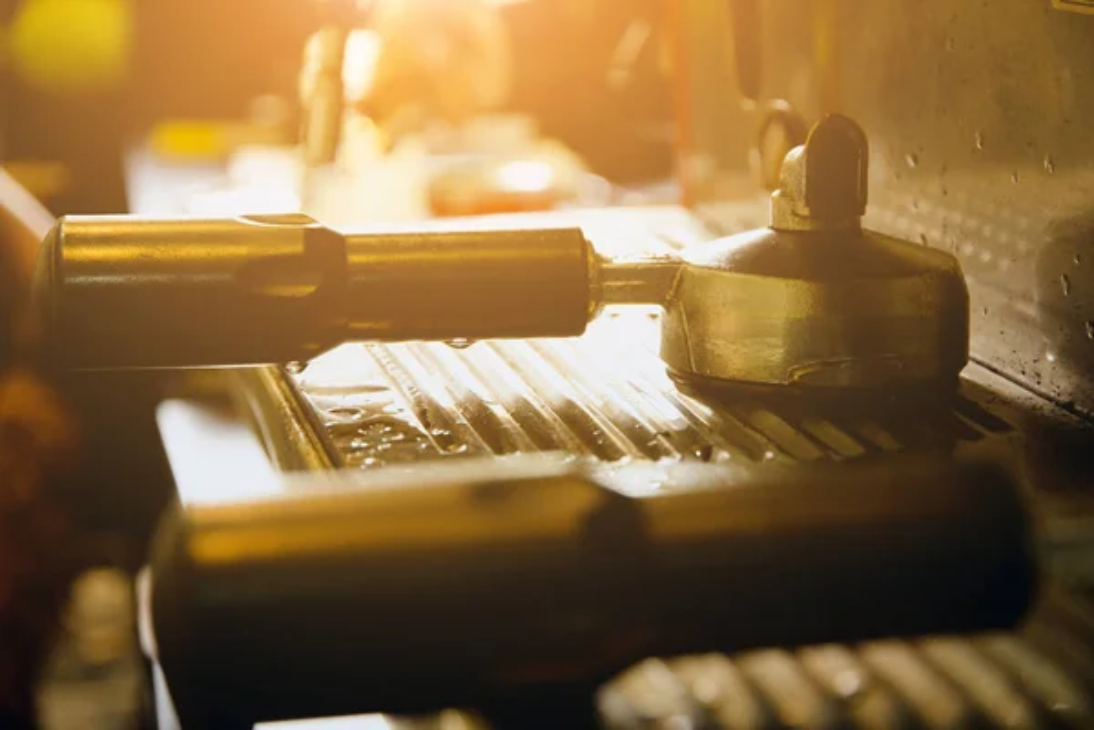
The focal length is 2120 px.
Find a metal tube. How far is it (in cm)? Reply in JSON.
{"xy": [298, 287], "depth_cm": 48.1}
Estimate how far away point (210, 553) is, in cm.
33.9
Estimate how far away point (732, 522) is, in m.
0.35
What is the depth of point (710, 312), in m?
0.52
